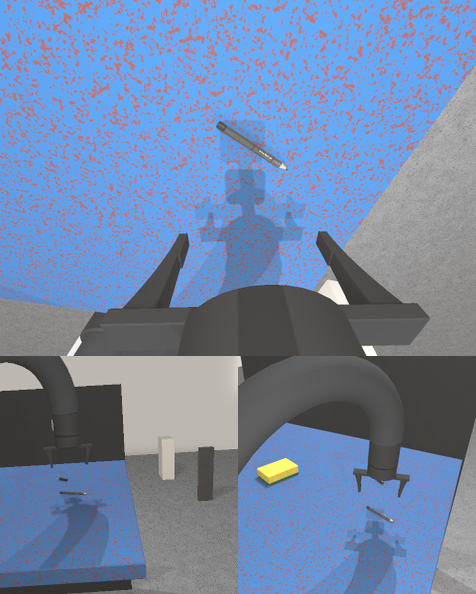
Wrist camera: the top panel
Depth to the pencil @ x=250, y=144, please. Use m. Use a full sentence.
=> The distance between the lens and the pencil @ x=250, y=144 is 0.175 meters.
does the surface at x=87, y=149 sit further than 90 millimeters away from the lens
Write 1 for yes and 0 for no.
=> 1
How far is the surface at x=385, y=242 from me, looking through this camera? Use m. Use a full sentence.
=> From where the picture was taken, the surface at x=385, y=242 is about 1.358 meters away.
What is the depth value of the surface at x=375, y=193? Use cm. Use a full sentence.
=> The surface at x=375, y=193 has a depth from the camera of 20.6 centimeters.
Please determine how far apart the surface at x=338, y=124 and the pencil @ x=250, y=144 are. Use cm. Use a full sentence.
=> The 3D distance between the surface at x=338, y=124 and the pencil @ x=250, y=144 comes to 8.7 centimeters.
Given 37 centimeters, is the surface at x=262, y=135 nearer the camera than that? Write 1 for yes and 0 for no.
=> 1
